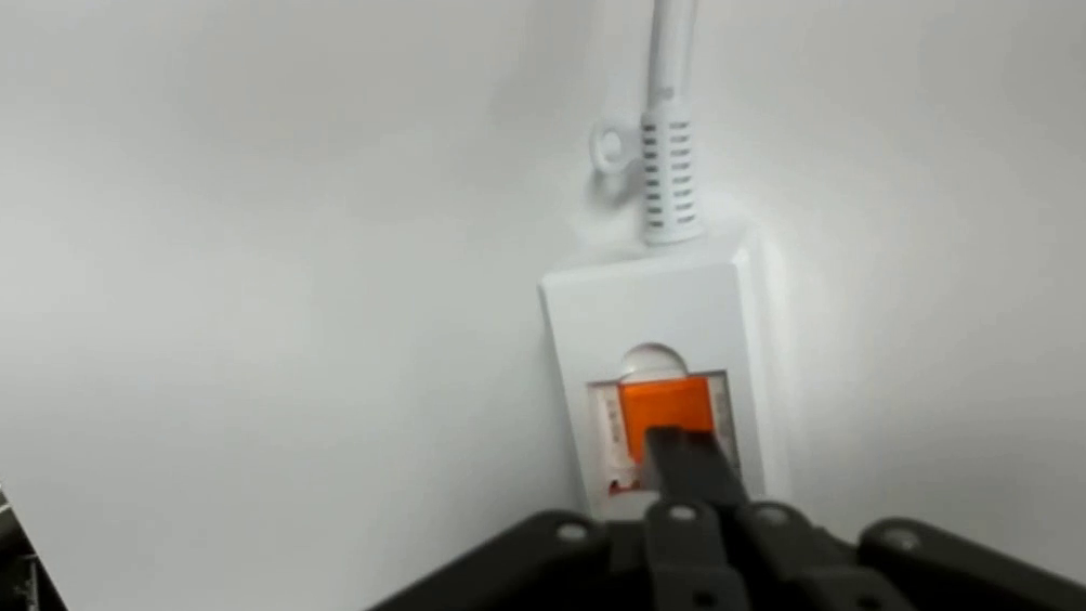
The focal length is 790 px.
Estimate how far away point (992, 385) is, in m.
0.193
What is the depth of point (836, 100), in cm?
18.3
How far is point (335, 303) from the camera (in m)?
0.246
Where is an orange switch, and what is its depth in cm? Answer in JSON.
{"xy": [668, 402], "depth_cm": 18.0}
